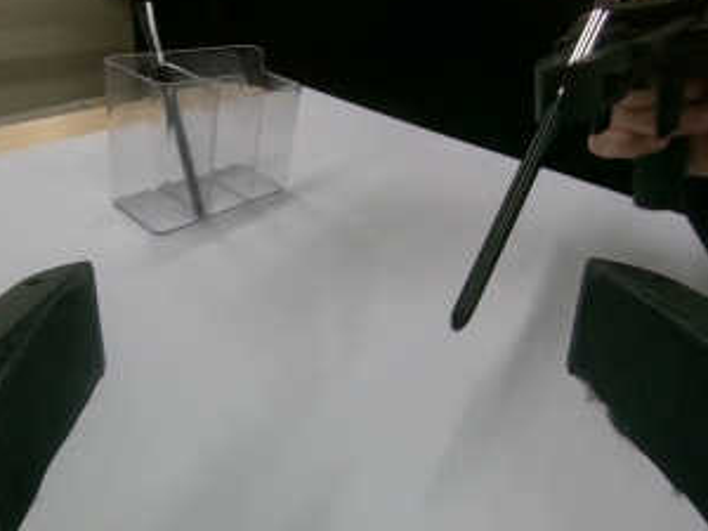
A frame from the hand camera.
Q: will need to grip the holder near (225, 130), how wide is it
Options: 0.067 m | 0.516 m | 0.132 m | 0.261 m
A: 0.132 m
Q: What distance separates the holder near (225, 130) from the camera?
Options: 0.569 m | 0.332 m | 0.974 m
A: 0.332 m
